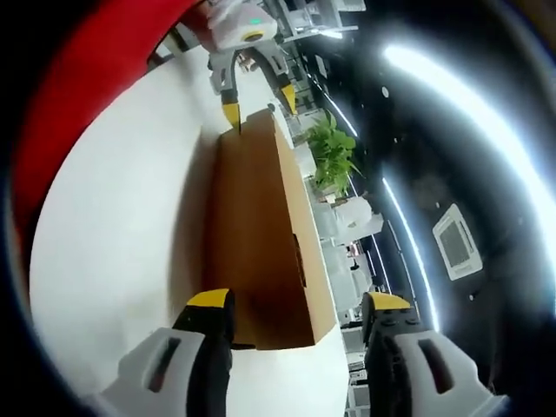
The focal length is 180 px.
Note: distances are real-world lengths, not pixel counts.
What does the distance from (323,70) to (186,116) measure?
5.14 metres

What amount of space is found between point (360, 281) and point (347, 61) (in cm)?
434.4

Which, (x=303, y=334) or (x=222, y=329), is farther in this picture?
(x=303, y=334)

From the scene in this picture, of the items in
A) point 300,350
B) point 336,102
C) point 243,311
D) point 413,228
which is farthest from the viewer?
point 336,102

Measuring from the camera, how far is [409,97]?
1899 mm

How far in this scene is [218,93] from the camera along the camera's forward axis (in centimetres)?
19.7

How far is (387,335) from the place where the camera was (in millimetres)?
55

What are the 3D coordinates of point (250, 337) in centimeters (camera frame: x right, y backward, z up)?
(-3.1, -10.8, -9.3)

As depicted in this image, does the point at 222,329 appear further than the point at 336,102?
No

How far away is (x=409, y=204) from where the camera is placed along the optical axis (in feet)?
10.03

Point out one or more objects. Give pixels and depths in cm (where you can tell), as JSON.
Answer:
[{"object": "tabletop", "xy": [114, 225]}, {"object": "box", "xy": [261, 234], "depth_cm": 14.8}]

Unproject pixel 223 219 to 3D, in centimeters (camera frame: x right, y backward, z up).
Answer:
(-6.9, -17.4, -0.8)

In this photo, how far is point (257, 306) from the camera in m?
0.12

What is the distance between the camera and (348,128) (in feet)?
14.40

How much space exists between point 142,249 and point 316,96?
5.53 meters

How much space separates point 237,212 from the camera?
170 millimetres

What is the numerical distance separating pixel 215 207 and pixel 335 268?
1097 mm

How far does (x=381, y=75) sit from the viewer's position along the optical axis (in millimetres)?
2197
